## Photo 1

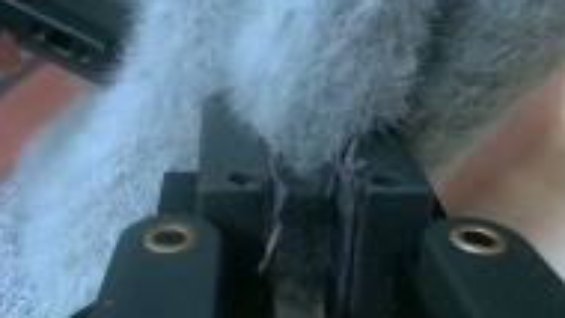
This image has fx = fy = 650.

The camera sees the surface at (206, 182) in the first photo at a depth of 0.077 m.
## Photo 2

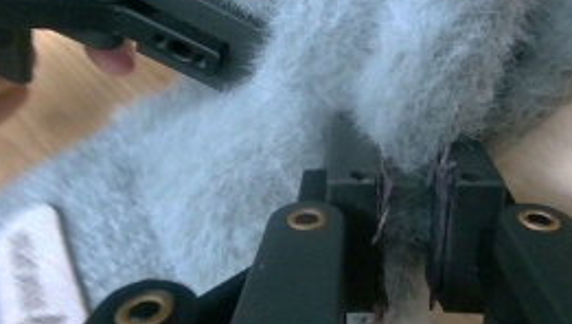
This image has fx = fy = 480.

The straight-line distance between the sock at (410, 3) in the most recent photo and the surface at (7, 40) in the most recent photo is 0.086 m.
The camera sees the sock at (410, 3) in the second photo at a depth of 0.079 m.
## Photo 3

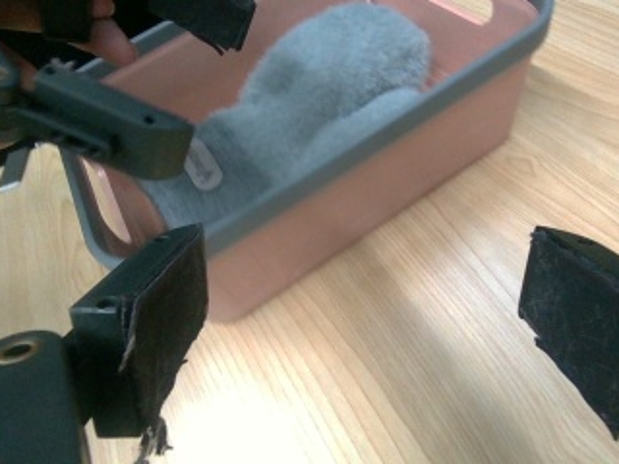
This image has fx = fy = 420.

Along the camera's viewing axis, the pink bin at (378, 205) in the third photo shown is 0.243 m out.
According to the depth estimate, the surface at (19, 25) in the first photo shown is 0.120 m from the camera.
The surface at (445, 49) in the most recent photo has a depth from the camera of 0.308 m.
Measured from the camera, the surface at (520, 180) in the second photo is 0.133 m away.
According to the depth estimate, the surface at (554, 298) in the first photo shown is 0.063 m from the camera.
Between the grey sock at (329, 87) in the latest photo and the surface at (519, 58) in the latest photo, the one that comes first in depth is the surface at (519, 58) in the latest photo.
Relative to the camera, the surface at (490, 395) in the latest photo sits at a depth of 0.199 m.
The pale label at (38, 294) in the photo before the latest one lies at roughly 0.193 m from the camera.
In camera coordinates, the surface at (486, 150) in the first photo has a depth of 0.292 m.
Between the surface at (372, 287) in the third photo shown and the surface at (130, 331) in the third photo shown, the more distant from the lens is the surface at (372, 287) in the third photo shown.
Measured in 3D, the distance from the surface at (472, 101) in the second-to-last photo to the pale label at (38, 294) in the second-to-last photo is 0.177 m.
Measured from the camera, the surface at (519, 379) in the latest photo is 0.200 m away.
